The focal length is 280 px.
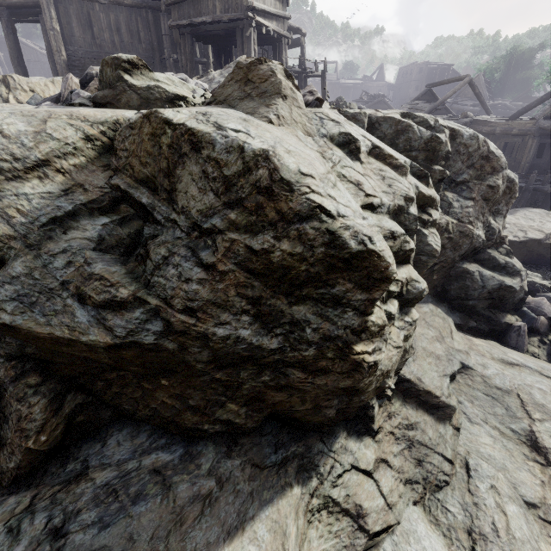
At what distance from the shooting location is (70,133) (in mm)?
2748

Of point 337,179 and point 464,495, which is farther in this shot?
point 464,495

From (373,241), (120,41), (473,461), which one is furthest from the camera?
(120,41)

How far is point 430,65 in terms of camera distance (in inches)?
2053

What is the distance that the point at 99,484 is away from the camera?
2881 millimetres

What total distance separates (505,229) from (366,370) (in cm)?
1473

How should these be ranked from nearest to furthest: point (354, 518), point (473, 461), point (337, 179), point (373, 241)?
point (373, 241) → point (337, 179) → point (354, 518) → point (473, 461)

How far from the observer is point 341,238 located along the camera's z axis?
243 centimetres

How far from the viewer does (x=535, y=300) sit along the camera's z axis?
9.02 meters

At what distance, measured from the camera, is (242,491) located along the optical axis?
3266mm

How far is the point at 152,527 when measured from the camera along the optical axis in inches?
106

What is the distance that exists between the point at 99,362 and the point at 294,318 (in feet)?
6.78

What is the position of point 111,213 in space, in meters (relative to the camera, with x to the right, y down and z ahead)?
(-1.65, -0.63, 2.77)

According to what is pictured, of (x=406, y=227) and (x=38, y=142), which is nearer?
(x=38, y=142)

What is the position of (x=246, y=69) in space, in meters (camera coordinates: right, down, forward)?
(-0.37, -2.67, 3.56)

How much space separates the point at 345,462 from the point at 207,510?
6.79 ft

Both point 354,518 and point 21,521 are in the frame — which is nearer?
point 21,521

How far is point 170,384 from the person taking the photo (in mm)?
2980

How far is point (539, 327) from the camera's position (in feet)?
27.7

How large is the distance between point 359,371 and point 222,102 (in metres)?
3.80

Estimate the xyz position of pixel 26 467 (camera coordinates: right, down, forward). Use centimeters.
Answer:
(-260, 200, 288)

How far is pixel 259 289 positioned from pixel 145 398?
195 cm

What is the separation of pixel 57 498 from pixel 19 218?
9.15 feet
